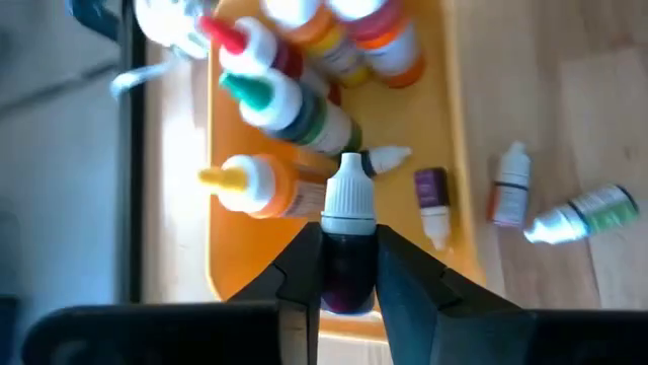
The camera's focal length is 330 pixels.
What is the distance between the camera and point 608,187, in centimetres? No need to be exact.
17cm
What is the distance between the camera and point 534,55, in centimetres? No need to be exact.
20cm
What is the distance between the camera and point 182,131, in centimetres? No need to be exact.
33cm
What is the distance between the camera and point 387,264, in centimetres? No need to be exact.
9cm
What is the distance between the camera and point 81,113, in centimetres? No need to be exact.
191cm
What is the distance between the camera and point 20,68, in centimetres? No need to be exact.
229cm
